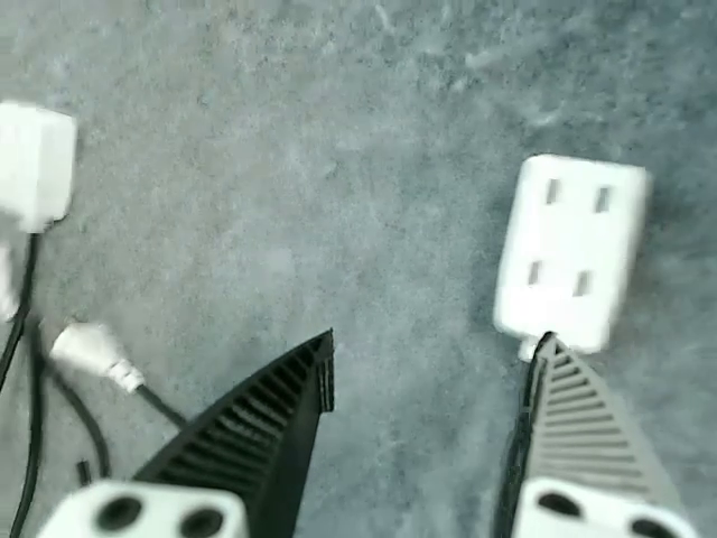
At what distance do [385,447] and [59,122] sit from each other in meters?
0.193

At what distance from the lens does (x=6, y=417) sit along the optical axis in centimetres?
27.3

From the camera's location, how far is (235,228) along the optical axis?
198mm

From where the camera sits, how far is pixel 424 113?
0.532 feet

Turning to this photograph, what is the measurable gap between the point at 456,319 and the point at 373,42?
3.75 inches

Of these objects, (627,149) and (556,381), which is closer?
(556,381)

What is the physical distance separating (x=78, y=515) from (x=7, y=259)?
0.235 metres

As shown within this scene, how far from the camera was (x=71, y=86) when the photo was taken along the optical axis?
0.231 meters

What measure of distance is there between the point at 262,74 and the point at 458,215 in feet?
0.298

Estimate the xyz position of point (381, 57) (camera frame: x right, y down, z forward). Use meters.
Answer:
(0.007, -0.069, 0.167)

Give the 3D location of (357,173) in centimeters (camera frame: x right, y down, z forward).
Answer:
(0.0, -3.3, 17.4)

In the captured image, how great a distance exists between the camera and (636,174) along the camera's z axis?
12.7 centimetres

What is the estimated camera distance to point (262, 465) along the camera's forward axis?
8.6 centimetres

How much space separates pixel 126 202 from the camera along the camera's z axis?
22.2 centimetres

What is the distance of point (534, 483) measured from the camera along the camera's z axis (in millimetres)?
76

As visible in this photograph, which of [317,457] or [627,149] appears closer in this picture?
[627,149]

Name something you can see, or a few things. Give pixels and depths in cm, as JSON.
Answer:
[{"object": "loose two-prong plug", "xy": [95, 353], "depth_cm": 23.8}, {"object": "white outlet socket", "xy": [571, 252], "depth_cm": 13.0}]

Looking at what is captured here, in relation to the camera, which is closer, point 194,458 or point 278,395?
point 194,458
